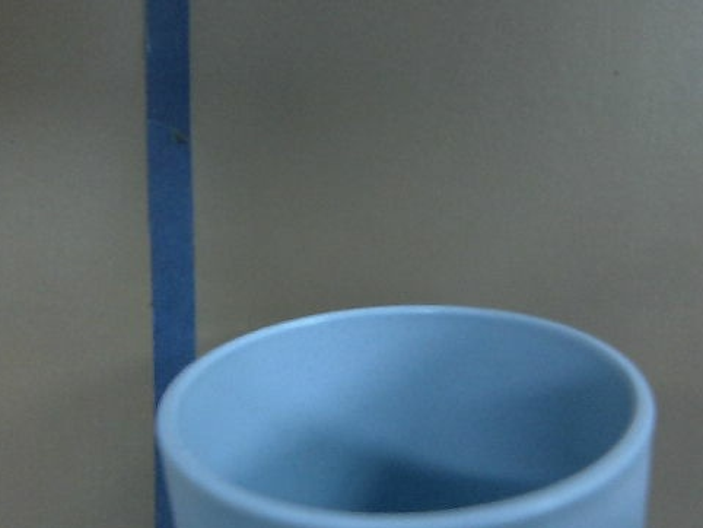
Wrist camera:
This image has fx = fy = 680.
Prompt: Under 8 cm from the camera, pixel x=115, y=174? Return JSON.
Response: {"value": false}

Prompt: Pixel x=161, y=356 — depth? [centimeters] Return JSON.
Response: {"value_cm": 16.2}

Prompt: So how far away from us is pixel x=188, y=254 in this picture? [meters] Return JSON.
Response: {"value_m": 0.161}

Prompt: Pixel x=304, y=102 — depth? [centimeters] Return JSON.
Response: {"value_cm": 16.1}

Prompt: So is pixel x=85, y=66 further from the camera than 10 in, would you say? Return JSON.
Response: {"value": false}

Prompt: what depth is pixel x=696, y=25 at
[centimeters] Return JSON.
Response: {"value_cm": 17.0}

